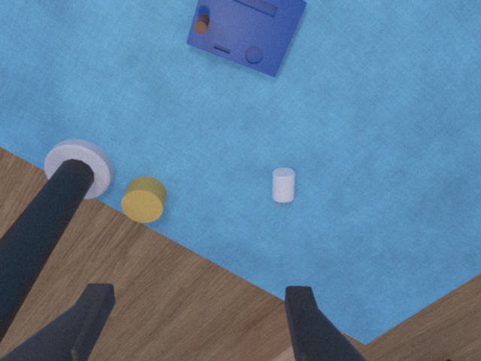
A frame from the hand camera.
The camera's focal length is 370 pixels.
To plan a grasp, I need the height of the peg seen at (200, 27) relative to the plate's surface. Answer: about 47 mm
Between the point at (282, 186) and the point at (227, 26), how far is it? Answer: about 224 mm
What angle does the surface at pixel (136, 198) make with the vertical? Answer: about 90°
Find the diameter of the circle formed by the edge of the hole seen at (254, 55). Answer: about 21 mm
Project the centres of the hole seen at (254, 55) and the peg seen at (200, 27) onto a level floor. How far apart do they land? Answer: about 69 mm
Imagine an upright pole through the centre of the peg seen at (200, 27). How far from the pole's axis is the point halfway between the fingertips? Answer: about 32 mm
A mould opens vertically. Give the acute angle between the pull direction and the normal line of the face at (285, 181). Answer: about 3°
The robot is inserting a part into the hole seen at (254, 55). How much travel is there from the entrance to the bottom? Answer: about 6 mm
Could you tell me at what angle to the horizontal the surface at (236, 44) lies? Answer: about 0°
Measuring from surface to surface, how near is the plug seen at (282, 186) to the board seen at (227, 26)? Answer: about 138 mm
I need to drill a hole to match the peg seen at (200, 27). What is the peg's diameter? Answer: about 12 mm
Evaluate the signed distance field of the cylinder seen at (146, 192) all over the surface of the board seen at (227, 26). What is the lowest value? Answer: about 204 mm
